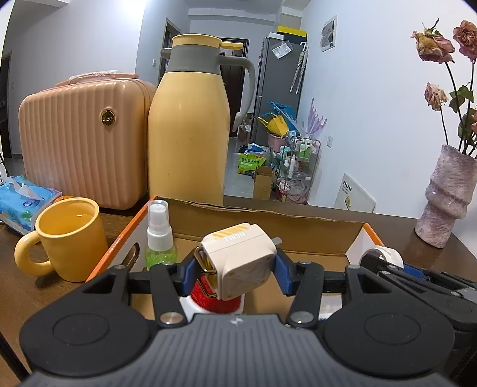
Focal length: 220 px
Give me the range from the camera to the yellow mug at x=71, y=235.
(A) 45 inches (B) 14 inches (C) 8 inches (D) 25 inches
(C) 8 inches
Tell me if the cream power adapter at x=237, y=255 would slide into a 3 inches opening without touching the sides.
(A) Yes (B) No
(A) Yes
The yellow mug at x=71, y=235 and the cream power adapter at x=237, y=255: distance?
(A) 8 inches (B) 14 inches
(A) 8 inches
How far away from the viewer does the cardboard box at x=264, y=175 sit?
(A) 80 inches (B) 126 inches
(A) 80 inches
